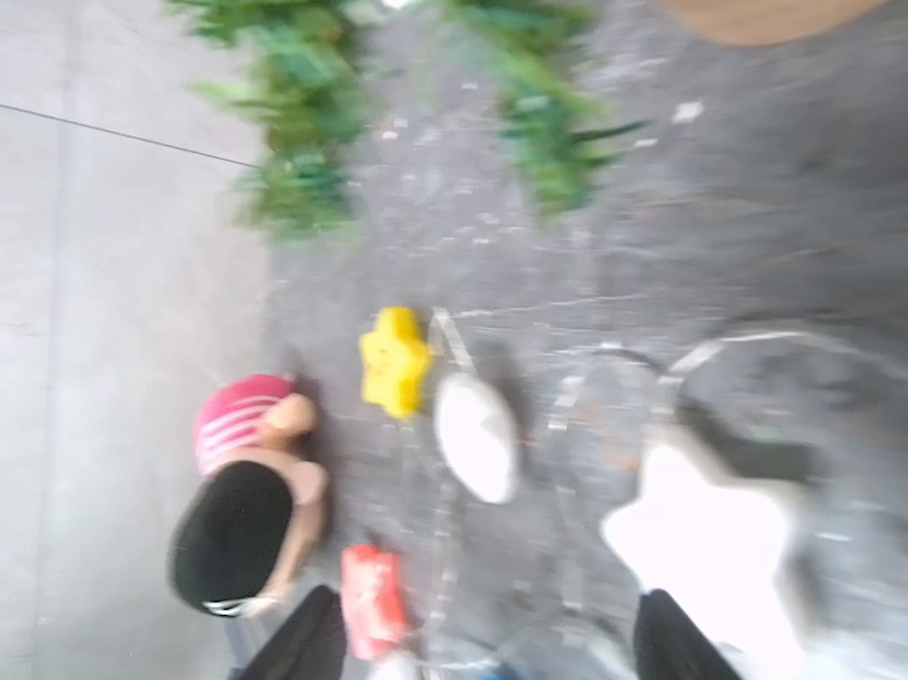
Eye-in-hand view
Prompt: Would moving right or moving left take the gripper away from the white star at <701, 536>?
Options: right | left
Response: left

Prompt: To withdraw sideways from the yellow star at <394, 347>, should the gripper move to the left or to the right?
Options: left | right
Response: right

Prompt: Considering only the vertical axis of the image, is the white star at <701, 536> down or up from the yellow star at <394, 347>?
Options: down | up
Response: down

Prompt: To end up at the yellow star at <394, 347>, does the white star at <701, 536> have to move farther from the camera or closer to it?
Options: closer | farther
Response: farther

